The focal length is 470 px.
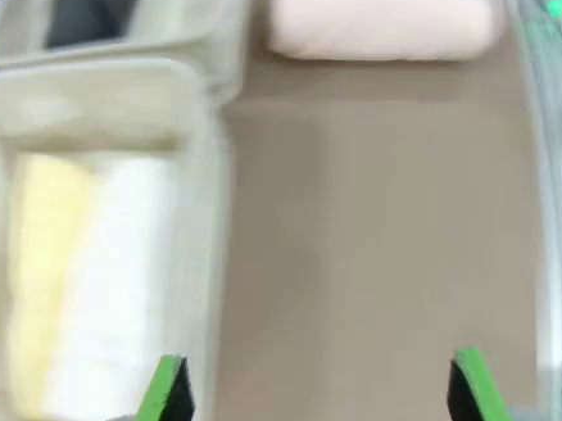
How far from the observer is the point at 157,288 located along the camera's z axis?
0.401 meters

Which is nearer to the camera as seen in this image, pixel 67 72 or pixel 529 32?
pixel 67 72

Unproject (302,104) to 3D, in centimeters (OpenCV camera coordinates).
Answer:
(2.0, -10.4, 44.9)

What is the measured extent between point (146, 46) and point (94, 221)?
173 mm

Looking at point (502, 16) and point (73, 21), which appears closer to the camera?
point (73, 21)

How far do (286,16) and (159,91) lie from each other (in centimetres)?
14.3

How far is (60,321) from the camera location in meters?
0.362

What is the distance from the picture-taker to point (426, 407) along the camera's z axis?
0.377m

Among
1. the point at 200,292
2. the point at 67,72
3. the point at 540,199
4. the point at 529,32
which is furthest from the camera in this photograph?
the point at 529,32

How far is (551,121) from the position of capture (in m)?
0.608

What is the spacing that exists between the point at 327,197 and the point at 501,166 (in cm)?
18.2

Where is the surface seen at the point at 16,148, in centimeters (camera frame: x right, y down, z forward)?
(-25.7, -6.3, 39.9)

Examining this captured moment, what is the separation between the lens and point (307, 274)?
1.340 feet

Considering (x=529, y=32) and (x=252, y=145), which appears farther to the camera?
(x=529, y=32)

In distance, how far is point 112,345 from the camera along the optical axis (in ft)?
1.266

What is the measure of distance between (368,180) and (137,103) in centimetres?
21.8

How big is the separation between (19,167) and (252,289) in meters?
0.256

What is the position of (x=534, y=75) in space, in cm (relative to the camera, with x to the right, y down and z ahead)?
(38.9, -21.6, 62.8)

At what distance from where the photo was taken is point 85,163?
0.432 meters

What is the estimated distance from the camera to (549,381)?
0.514 m

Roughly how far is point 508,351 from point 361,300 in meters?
0.153

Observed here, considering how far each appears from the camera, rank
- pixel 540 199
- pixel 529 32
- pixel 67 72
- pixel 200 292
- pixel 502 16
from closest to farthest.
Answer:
1. pixel 67 72
2. pixel 200 292
3. pixel 540 199
4. pixel 502 16
5. pixel 529 32

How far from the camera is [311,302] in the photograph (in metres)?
0.402
